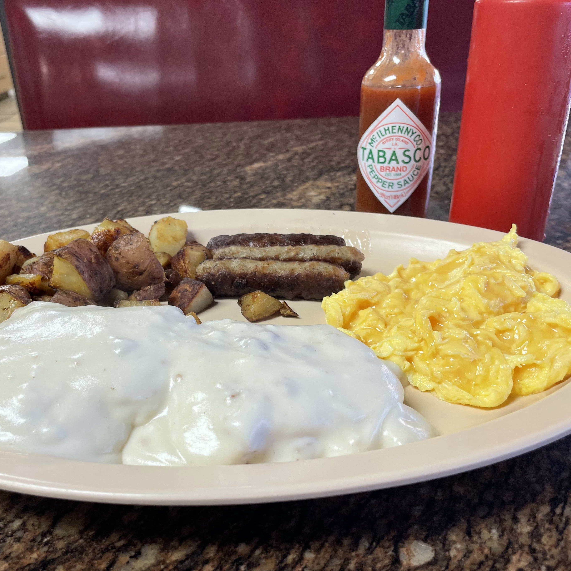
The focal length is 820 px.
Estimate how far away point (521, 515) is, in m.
0.27
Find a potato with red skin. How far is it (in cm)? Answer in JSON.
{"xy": [134, 262], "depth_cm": 40.9}
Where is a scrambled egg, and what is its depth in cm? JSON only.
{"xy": [470, 324], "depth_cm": 35.7}
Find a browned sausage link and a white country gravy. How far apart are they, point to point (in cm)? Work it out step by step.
Browned sausage link: pixel (299, 255), depth ~ 41.5 cm
White country gravy: pixel (171, 389), depth ~ 29.3 cm
Difference in the image plane ~ 7.8 cm
Depth difference = 41.5 - 29.3 = 12.2 cm
Distance = sqrt(difference in the image plane**2 + depth difference**2) = sqrt(7.8**2 + 12.2**2) = 14.5 cm
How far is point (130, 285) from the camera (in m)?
0.42
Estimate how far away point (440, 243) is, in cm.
42.8
